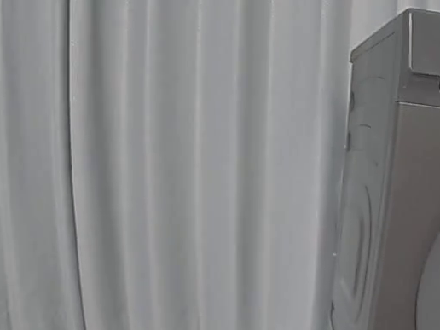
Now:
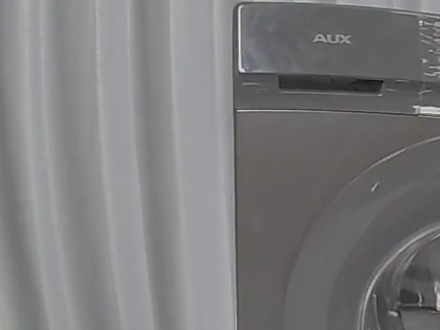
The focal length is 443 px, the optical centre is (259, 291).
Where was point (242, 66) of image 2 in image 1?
[405, 65]
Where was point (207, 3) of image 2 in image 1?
out of view
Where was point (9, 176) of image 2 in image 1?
[103, 140]
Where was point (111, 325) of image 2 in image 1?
[190, 291]
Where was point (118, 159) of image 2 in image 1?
[217, 132]
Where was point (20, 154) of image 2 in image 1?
[116, 119]
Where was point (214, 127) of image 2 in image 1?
[312, 109]
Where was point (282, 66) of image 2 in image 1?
out of view
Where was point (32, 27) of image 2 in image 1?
out of view
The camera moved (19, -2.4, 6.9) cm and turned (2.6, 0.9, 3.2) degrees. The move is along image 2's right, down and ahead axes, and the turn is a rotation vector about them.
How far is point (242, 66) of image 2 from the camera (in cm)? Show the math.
Match in image 1: (405, 65)
Lens distortion: too large to triangulate
Depth ≈ 45.7 cm
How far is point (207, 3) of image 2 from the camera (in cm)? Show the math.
Match in image 1: out of view, so can't triangulate
Depth ≈ 87.3 cm
